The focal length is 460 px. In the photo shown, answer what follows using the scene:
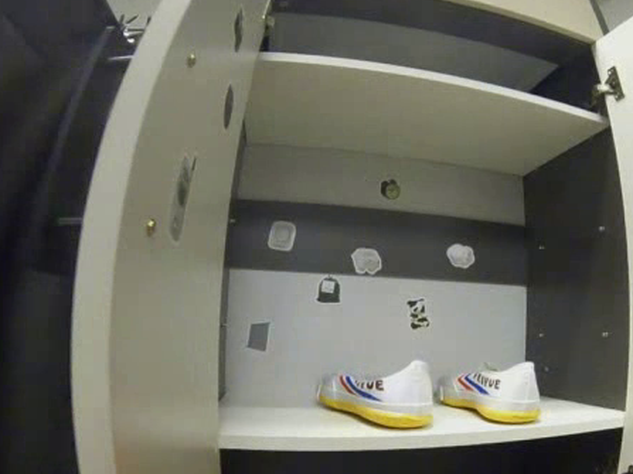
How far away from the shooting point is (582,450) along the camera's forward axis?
456 mm

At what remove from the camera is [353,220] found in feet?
2.236

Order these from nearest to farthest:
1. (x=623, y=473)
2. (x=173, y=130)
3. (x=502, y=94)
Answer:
(x=173, y=130), (x=623, y=473), (x=502, y=94)

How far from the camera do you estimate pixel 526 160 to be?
0.670 meters

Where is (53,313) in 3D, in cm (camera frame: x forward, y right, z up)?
(85.3, -58.0, -15.7)

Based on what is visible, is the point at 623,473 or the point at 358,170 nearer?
the point at 623,473

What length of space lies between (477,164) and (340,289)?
328mm

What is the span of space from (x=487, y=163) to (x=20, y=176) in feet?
2.829

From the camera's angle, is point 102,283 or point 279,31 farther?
point 279,31

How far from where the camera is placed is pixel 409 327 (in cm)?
67.8

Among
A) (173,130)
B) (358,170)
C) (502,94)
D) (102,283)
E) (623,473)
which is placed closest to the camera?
(102,283)

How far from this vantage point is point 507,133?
59.6 cm

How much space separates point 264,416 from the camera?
475 mm

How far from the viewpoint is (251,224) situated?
65.8 centimetres

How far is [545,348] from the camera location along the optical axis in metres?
0.600

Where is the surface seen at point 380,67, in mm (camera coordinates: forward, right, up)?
(494, 66, 229)

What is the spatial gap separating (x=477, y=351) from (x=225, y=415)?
43.3 centimetres

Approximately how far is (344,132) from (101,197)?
0.536 metres

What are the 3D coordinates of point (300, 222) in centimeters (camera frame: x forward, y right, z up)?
(66.9, -2.4, 2.4)

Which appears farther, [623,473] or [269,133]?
[269,133]

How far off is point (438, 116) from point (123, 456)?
1.869ft

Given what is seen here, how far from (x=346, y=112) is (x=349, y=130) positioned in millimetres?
55

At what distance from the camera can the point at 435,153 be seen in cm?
69.3
